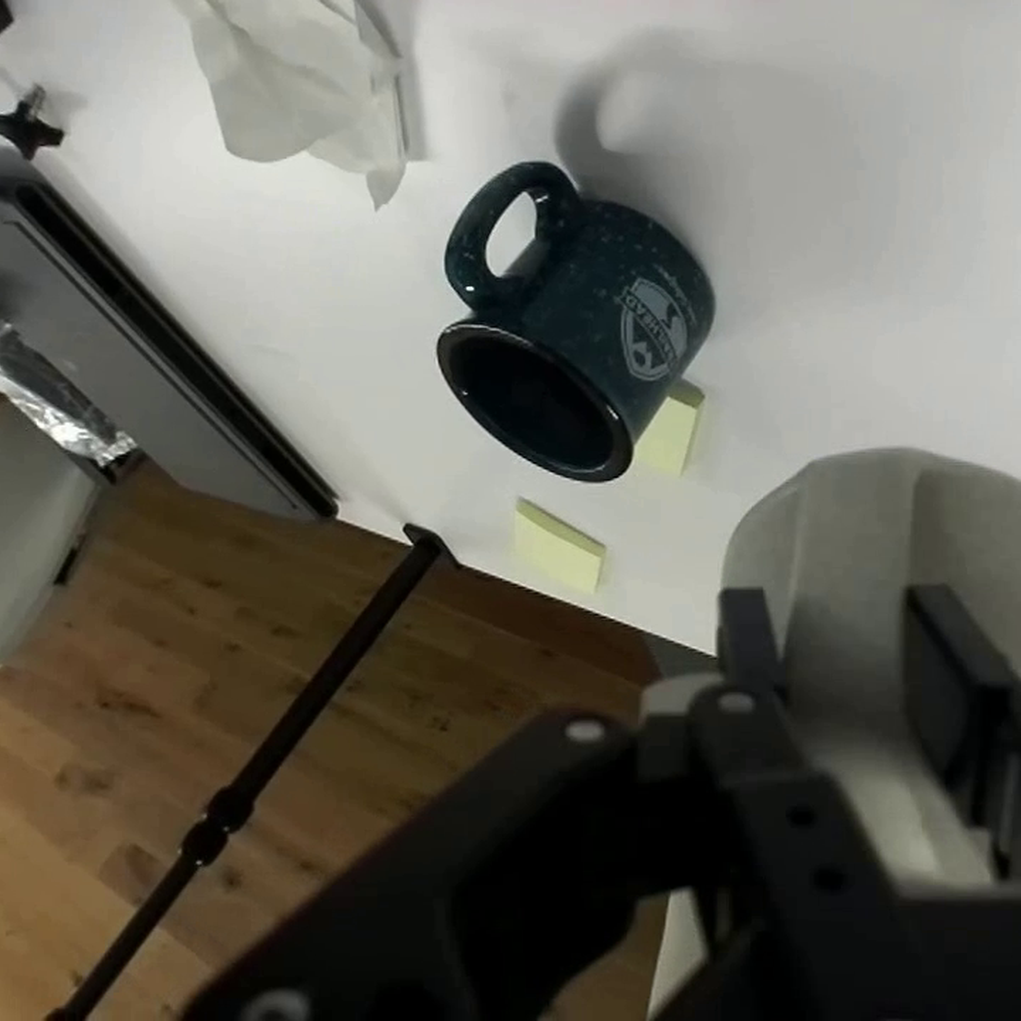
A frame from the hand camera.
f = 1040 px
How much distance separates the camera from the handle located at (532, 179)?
The camera is 45.2 centimeters from the handle located at (532, 179).
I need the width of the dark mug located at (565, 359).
I'd put it at 11.4 centimeters.
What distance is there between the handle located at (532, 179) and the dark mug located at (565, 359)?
They're about 8.3 centimeters apart.
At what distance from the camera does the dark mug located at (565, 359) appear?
The camera is 43.8 centimeters from the dark mug located at (565, 359).
